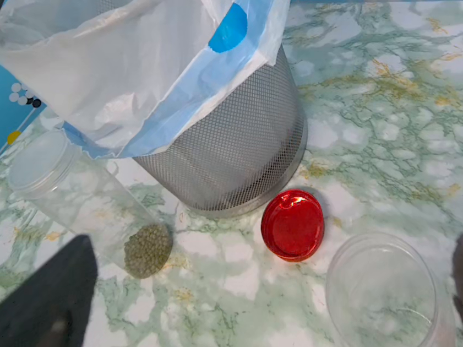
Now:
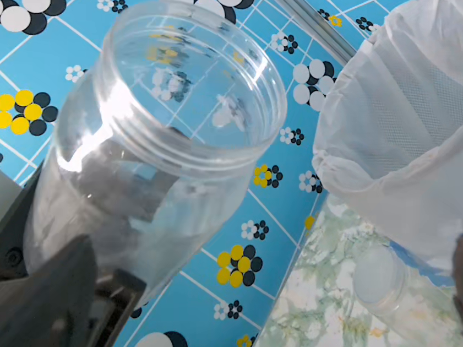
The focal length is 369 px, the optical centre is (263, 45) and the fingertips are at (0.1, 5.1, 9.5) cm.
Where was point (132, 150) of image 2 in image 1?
out of view
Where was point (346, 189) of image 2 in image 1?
[11, 50]
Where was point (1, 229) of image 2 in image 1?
out of view
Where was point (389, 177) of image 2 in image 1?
[59, 35]
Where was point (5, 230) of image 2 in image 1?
out of view
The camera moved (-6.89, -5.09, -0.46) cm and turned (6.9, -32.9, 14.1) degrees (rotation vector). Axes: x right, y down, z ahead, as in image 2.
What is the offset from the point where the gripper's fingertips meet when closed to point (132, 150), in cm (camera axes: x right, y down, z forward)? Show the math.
In image 1: out of view, so can't triangulate
Estimated depth ≈ 10.8 cm
Right of the camera ≈ -3.9 cm
Down from the camera ≈ 2.9 cm
Offset = (right, down, depth) - fingertips = (-3.9, 2.9, 10.8) - (0.1, 5.1, 9.5) = (-4.0, -2.2, 1.3) cm
Between the fingers? no
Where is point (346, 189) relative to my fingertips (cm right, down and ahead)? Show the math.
In image 1: (11, 50)
Lens distortion: small
Corrected for the turn = (11, 50) rotated by (-6.9, 32.9, -14.1) degrees = (263, 119)
Shift in x = 263 - 346 = -83 px
Pixels from centre = 263 - 263 = 0 px
Depth = (focal length · move right - pixels from centre · move ahead) / shift = (369 · (-6.89) - 0 · (-0.46)) / (-83) = (-2542.41 - 0) / (-83) = -2542.41 / (-83) = 30.6 cm
Right of the camera ≈ 6.8 cm
Down from the camera ≈ 11.2 cm
Offset = (right, down, depth) - fingertips = (6.8, 11.2, 30.6) - (0.1, 5.1, 9.5) = (6.7, 6.1, 21.1) cm
Between the fingers? no
